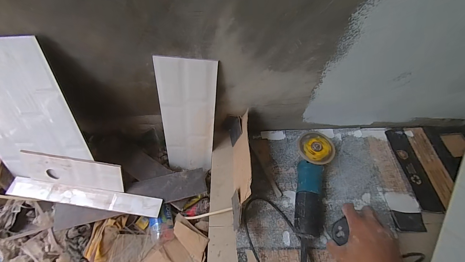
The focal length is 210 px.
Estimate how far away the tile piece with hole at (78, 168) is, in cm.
57.2
